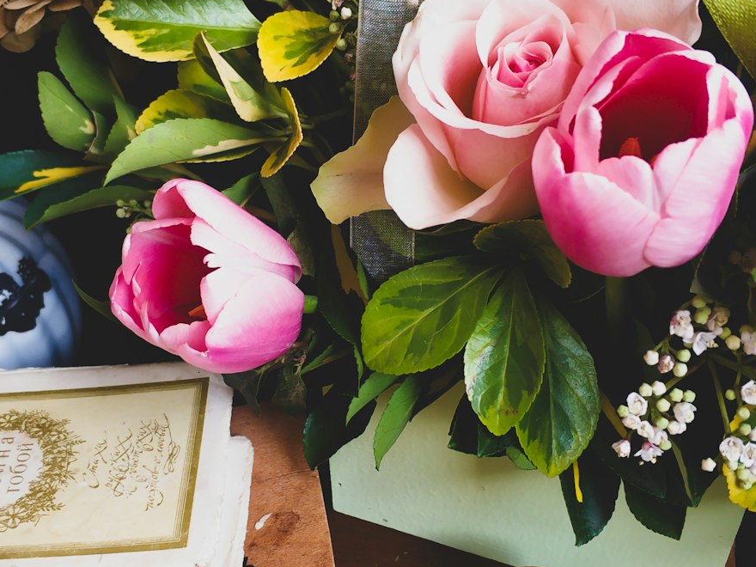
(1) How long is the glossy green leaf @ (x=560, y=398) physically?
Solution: 51 millimeters
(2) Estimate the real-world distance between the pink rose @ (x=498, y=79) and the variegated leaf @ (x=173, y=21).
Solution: 115 millimeters
